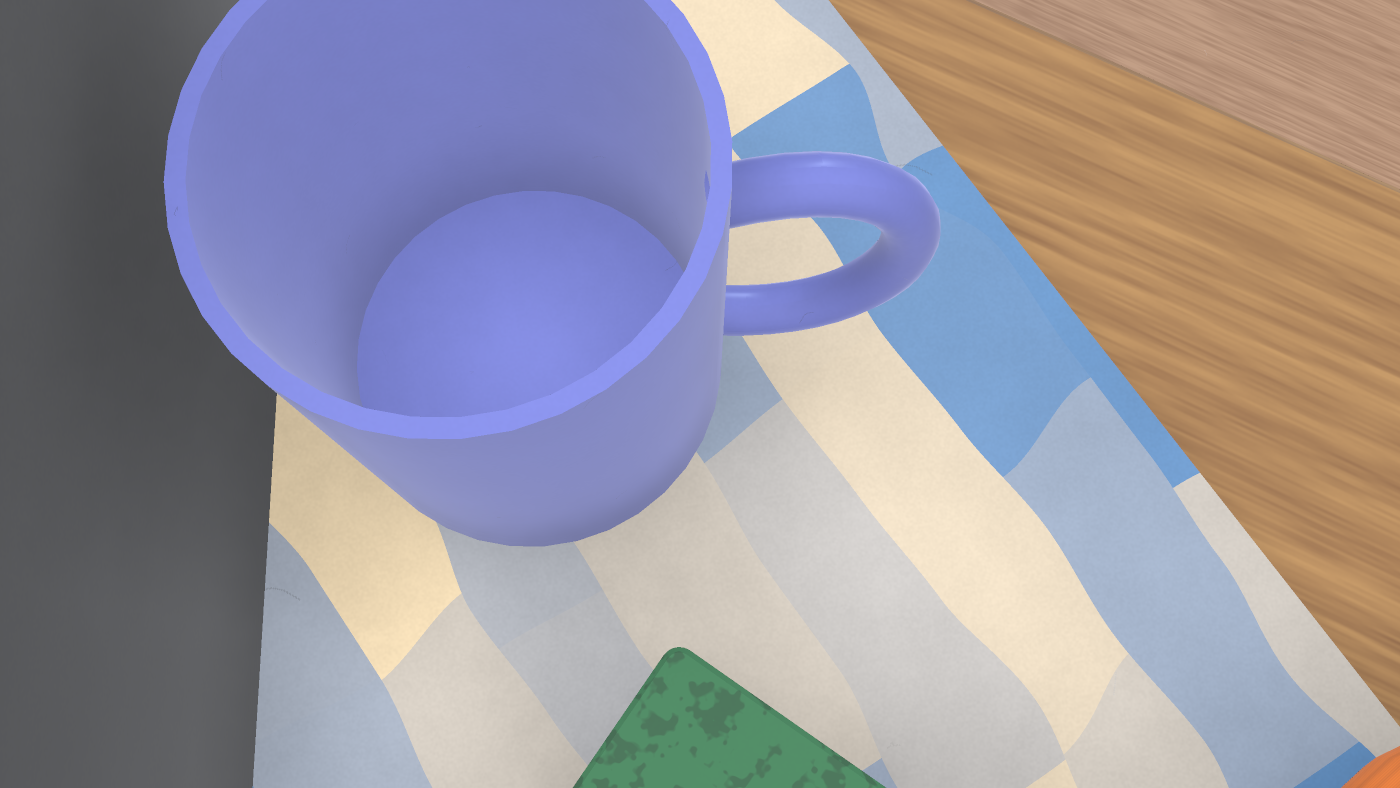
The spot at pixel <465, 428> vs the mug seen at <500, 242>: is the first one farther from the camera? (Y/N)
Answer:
N
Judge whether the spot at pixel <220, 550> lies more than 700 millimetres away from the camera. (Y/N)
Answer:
N
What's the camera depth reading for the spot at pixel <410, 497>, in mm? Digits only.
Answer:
269
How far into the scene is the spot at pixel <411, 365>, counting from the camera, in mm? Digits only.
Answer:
310
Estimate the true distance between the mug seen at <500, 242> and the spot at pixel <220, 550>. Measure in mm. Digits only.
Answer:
87
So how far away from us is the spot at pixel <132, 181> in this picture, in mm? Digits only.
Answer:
233
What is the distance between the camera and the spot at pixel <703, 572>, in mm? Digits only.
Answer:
304
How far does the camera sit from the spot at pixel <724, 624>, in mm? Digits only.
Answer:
302
